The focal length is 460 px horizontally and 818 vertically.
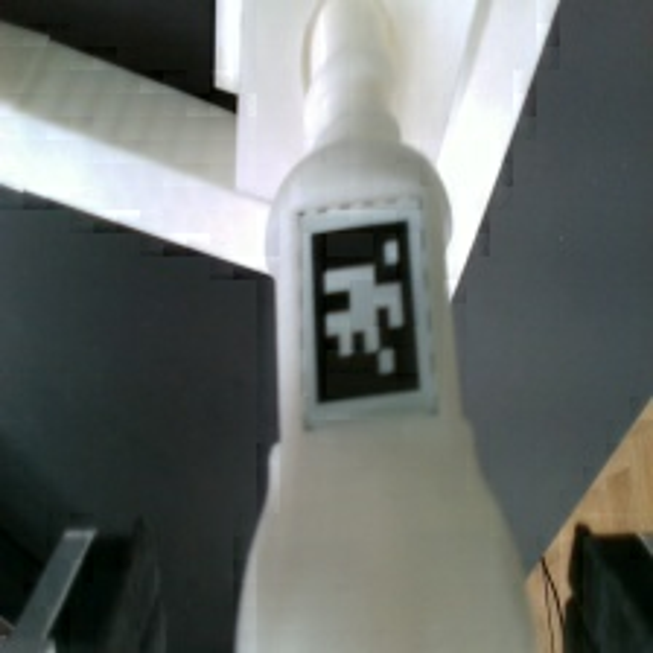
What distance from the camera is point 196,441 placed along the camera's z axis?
286mm

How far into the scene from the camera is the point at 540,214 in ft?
0.703

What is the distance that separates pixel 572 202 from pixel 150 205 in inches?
7.22

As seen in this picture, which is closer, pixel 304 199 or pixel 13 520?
pixel 304 199

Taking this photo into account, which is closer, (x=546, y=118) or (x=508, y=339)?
(x=546, y=118)

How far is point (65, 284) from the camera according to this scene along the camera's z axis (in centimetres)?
23.4

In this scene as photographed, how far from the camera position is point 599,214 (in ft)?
0.704

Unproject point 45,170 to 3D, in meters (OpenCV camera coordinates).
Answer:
(-0.105, -0.031, 0.170)

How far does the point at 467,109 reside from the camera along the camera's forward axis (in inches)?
6.21

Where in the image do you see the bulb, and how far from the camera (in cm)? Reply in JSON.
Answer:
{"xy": [365, 322], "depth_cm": 8.9}

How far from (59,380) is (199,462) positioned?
0.083 metres

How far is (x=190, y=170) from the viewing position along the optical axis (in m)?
0.172

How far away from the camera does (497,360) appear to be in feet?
0.834

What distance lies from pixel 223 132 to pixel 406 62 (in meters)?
0.093

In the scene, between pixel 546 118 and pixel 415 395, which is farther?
pixel 546 118

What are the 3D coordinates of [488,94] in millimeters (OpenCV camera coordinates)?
(53, -43, 155)

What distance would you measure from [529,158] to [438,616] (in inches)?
6.72

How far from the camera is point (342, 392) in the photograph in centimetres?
8.5
